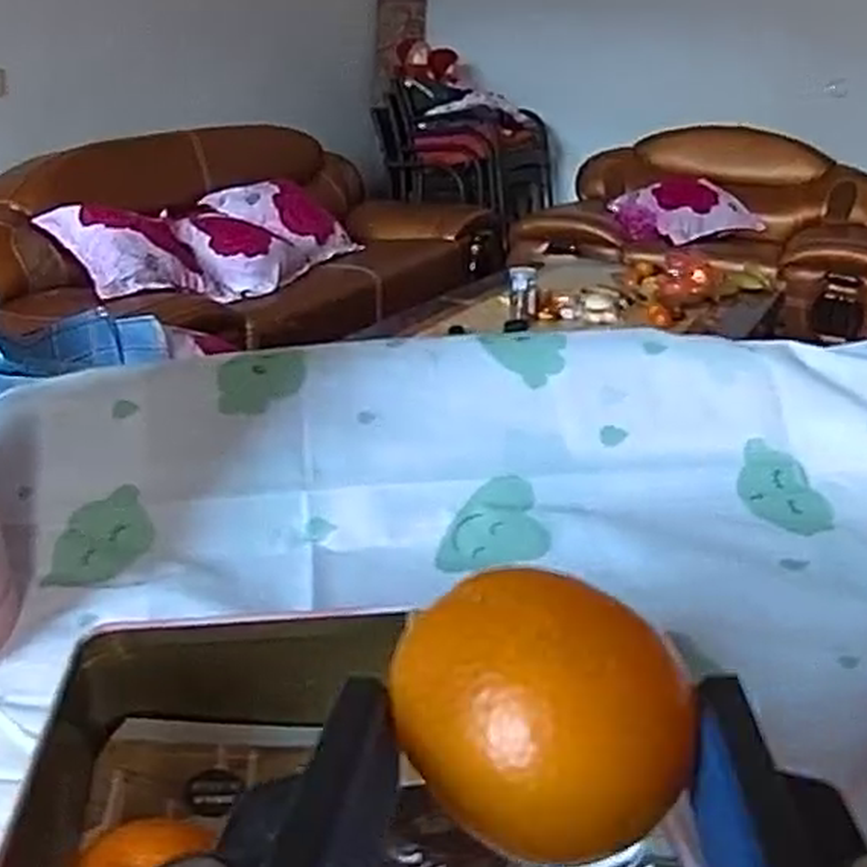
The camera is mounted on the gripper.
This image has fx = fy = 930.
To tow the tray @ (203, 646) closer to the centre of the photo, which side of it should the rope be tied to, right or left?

right

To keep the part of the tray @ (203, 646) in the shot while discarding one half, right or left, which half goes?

right

